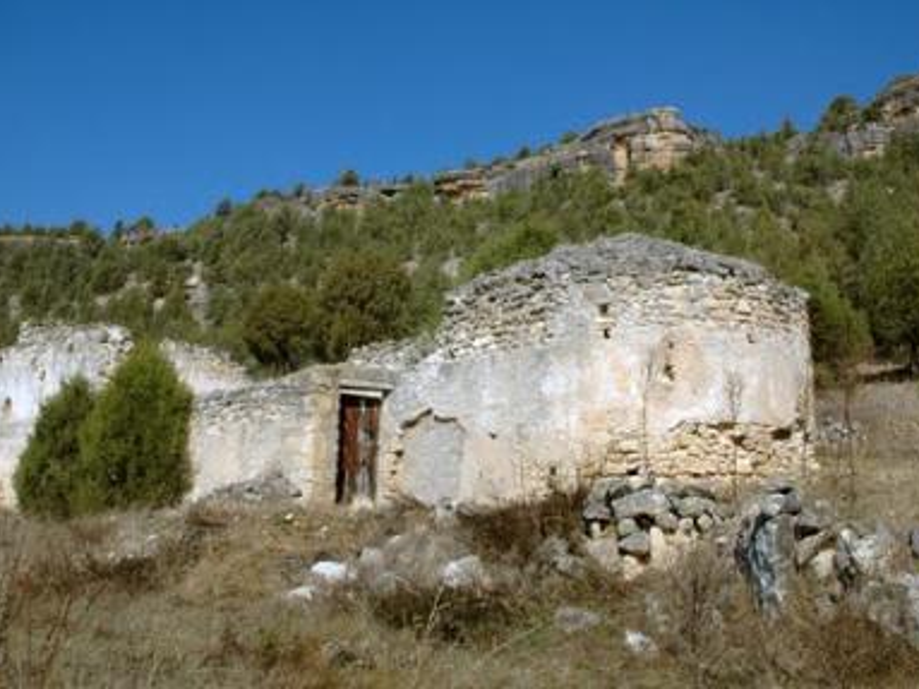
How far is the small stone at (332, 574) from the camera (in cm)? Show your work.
Edge pixels: (309, 572), (355, 572)
Physical size ≈ 38.4 cm
Apparent size = 355 − 309 = 46 px
Focal length ≈ 970 px
Depth = focal length × physical size / apparent size = 970 × 38.4 / 46 = 809.7 cm
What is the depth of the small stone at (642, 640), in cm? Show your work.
Edge pixels: (623, 640), (657, 647)
Physical size ≈ 20.6 cm
Apparent size = √((657 − 623)² + (647 − 640)²) = 35 px
Depth = focal length × physical size / apparent size = 970 × 20.6 / 35 = 570.9 cm
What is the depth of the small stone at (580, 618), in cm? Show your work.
Edge pixels: (553, 618), (601, 618)
Physical size ≈ 31.1 cm
Apparent size = 601 − 553 = 48 px
Depth = focal length × physical size / apparent size = 970 × 31.1 / 48 = 628.5 cm
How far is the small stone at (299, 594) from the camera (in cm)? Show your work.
Edge pixels: (286, 593), (316, 593)
Physical size ≈ 23.3 cm
Apparent size = 316 − 286 = 30 px
Depth = focal length × physical size / apparent size = 970 × 23.3 / 30 = 753.4 cm
